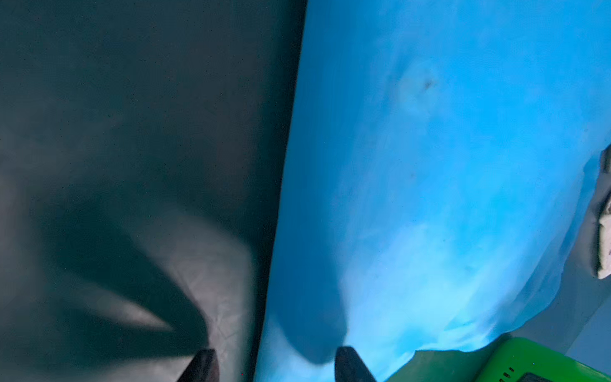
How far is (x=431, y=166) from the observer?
83 millimetres

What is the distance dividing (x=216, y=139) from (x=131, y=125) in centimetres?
2.1

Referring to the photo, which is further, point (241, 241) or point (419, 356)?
point (419, 356)

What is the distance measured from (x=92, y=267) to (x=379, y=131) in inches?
3.20

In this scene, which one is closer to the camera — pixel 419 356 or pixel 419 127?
pixel 419 127

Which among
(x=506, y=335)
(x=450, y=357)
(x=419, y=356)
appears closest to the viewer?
(x=419, y=356)

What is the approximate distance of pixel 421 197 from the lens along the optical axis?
8.8cm

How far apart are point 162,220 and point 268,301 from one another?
4.4cm

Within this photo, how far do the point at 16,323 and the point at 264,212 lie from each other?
0.225 ft

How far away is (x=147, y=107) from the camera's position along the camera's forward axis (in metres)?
0.06

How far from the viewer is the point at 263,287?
10.3 centimetres

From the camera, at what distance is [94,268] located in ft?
0.23

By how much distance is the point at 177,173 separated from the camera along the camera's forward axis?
7.2 centimetres

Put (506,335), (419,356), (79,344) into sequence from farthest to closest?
(506,335), (419,356), (79,344)

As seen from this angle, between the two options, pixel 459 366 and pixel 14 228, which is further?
pixel 459 366

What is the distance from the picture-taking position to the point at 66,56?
51 mm

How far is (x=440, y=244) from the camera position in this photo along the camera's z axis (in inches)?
3.99

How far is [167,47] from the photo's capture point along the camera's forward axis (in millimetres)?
60

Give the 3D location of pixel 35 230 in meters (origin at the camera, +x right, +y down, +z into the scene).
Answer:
(-0.062, 0.008, 0.059)

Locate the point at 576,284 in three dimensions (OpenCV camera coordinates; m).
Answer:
(0.367, 0.118, 0.425)

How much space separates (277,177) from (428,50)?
5.1cm

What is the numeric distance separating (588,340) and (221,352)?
867 mm

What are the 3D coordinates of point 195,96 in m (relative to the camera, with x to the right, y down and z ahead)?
(-0.028, -0.022, 0.067)
